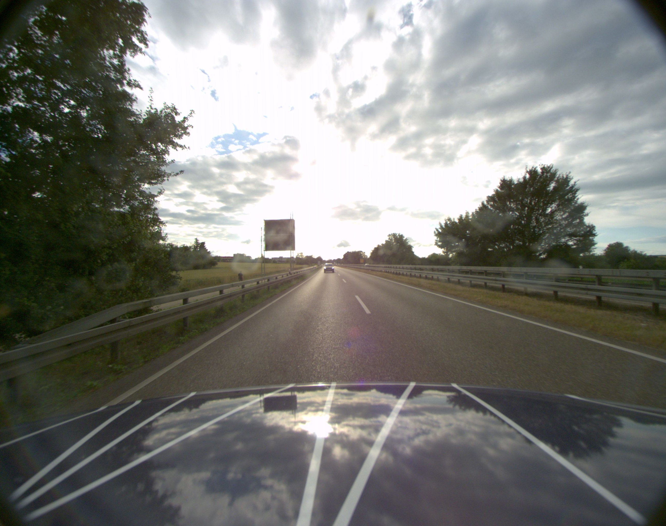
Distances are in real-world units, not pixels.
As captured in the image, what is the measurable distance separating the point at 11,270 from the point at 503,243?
3353cm

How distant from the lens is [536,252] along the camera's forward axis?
2406 cm

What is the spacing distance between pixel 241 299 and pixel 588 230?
3278cm

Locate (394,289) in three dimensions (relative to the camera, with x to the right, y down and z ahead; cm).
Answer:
(354, 139, 1382)

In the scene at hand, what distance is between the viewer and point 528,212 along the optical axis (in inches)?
880

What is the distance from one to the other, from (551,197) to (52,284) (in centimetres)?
3369

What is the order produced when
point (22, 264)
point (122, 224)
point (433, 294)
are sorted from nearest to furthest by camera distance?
1. point (22, 264)
2. point (122, 224)
3. point (433, 294)

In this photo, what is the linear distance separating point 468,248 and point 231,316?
33.6m

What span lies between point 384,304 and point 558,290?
602 centimetres

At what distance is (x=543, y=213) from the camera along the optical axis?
73.3ft

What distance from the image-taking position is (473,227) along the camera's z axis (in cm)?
3283

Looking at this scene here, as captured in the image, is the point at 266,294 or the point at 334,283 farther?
the point at 334,283

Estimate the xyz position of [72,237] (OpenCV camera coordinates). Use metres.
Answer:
(-5.79, -0.61, 5.17)

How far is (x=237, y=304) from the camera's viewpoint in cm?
975

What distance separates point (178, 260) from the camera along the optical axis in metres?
9.03

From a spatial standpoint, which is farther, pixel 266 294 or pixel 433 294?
pixel 266 294

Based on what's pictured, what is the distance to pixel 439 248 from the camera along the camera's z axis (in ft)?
131

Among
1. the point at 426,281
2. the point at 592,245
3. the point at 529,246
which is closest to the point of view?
the point at 426,281

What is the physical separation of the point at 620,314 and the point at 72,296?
1433cm

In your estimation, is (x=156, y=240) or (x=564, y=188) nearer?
(x=156, y=240)

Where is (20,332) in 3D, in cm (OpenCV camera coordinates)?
(-597, 127, 445)

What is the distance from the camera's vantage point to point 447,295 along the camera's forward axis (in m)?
10.6

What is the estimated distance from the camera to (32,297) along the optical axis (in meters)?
4.46
